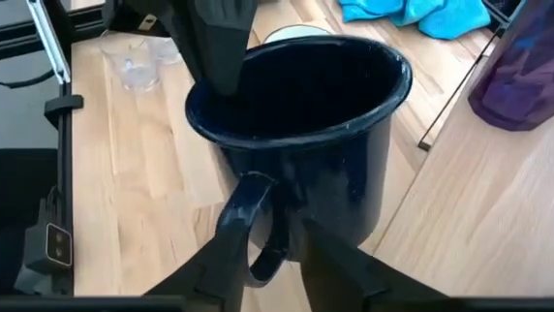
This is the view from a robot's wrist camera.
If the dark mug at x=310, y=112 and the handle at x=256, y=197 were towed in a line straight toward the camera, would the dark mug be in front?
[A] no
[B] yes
A
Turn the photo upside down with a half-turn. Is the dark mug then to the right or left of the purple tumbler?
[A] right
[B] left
A
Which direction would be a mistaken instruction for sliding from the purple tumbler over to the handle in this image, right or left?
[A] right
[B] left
A
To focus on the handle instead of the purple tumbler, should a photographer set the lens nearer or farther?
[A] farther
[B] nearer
B
